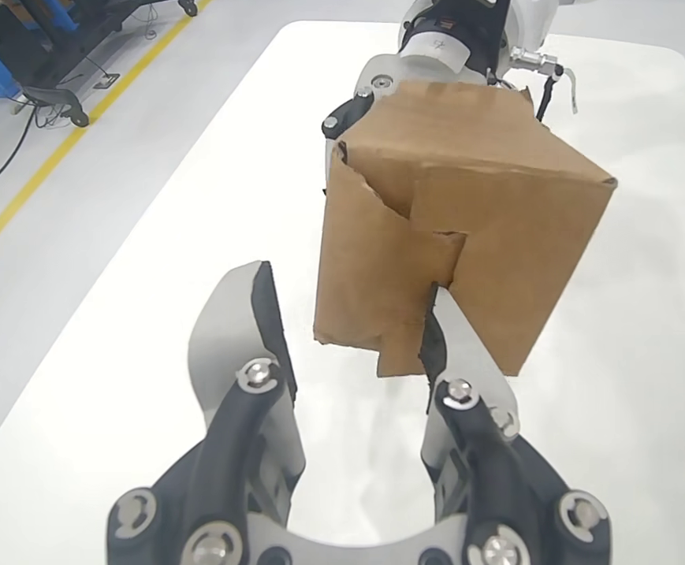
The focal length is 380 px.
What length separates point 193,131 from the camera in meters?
1.604

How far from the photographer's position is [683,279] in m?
0.312

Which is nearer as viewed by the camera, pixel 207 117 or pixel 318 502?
pixel 318 502

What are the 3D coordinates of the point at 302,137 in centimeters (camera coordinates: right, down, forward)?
(-5.1, -18.3, 48.5)

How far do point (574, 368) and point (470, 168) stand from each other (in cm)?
25.8

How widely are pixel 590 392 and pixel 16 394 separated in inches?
59.70

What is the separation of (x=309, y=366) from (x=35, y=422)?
0.877 ft

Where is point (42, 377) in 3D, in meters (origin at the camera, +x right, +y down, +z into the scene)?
(-0.298, 0.094, 0.371)

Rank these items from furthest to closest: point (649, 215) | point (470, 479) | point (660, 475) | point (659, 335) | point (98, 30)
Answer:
point (98, 30), point (649, 215), point (659, 335), point (660, 475), point (470, 479)

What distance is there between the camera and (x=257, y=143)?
0.494m

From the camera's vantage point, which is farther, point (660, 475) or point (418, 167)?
point (660, 475)

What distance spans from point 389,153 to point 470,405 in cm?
7.7

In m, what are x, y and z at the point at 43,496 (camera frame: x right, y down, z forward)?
(-0.258, 0.183, 0.312)

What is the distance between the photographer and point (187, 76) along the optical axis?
184.3 cm

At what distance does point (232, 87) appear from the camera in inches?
67.33

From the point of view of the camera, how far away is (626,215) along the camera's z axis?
354 millimetres

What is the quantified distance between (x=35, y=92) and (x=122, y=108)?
16.57 inches

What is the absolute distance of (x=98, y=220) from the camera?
1.456m

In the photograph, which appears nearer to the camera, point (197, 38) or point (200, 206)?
point (200, 206)

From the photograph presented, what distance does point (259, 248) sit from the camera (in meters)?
0.408

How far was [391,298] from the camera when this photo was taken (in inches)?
5.34

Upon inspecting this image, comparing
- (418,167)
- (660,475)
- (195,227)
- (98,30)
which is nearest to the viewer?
(418,167)

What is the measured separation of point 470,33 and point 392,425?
272 millimetres
